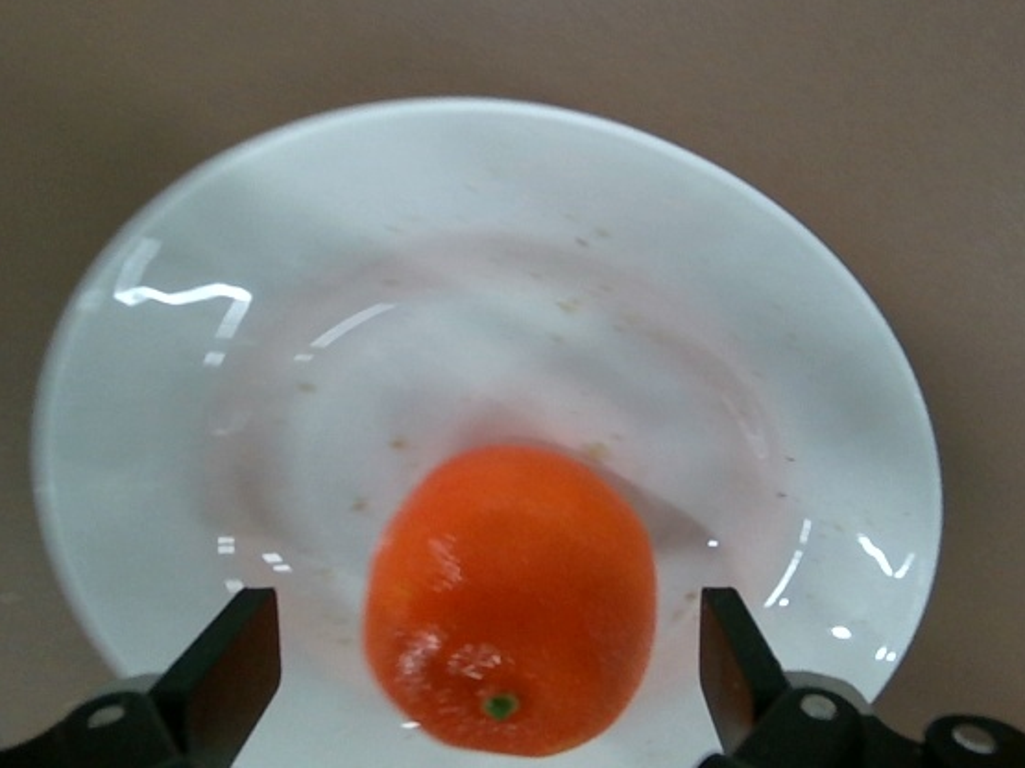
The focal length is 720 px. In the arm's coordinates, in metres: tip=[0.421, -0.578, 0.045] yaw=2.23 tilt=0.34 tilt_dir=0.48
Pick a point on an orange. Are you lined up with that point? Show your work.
Orange: at (512, 600)
Going straight down, the gripper lands at: (490, 603)
Gap right in the picture ≈ 0.005 m
Gap up in the picture ≈ 0.004 m
Picture right, in the arm's axes = (cos(yaw), sin(yaw)) = (cos(2.23), sin(2.23)) = (-0.612, 0.790)
Picture up, in the arm's axes = (-sin(yaw), cos(yaw)) = (-0.790, -0.612)
Move = gap right × picture right + gap up × picture up = 0.005 × (-0.612, 0.790) + 0.004 × (-0.790, -0.612) = (-0.006, 0.002) m
New position = tip + move = (0.421, -0.578) + (-0.006, 0.002) = (0.415, -0.576) m
Distance to move = √((-0.006)² + 0.002²) = 0.006 m
Lined up (within 0.02 m)? 0.006 < 0.02, so yes
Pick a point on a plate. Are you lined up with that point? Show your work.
Plate: at (392, 287)
Going straight down, the gripper lands at: (490, 603)
Gap right in the picture ≈ -0.028 m
Gap up in the picture ≈ 0.061 m
Picture right, in the arm's axes = (cos(yaw), sin(yaw)) = (cos(2.23), sin(2.23)) = (-0.612, 0.790)
Picture up, in the arm's axes = (-sin(yaw), cos(yaw)) = (-0.790, -0.612)
Move = gap right × picture right + gap up × picture up = -0.028 × (-0.612, 0.790) + 0.061 × (-0.790, -0.612) = (-0.031, -0.059) m
New position = tip + move = (0.421, -0.578) + (-0.031, -0.059) = (0.390, -0.637) m
Distance to move = √((-0.031)² + (-0.059)²) = 0.067 m
Lined up (within 0.02 m)? 0.067 ≥ 0.02, so no
